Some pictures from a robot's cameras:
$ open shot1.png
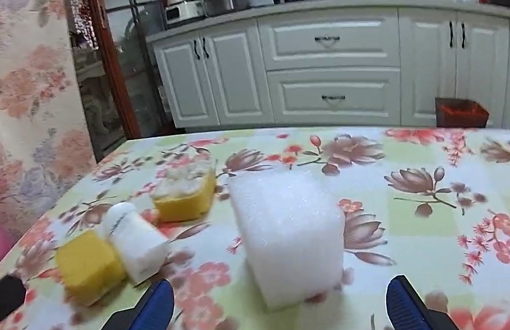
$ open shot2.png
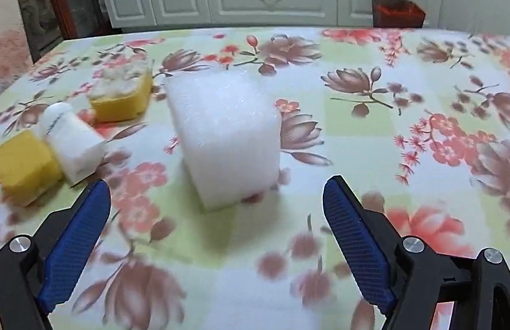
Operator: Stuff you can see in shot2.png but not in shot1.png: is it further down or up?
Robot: down
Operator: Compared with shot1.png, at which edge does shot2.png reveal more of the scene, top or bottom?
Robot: bottom
